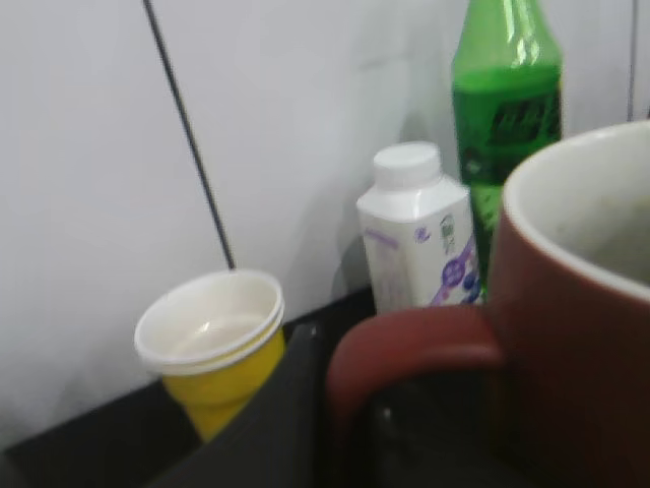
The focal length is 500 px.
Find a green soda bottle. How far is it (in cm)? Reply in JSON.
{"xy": [509, 56], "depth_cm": 26.5}
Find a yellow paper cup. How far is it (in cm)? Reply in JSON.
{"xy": [210, 338], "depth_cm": 25.1}
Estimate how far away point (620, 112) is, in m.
0.459
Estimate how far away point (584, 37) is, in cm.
41.3
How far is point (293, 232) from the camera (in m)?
0.333
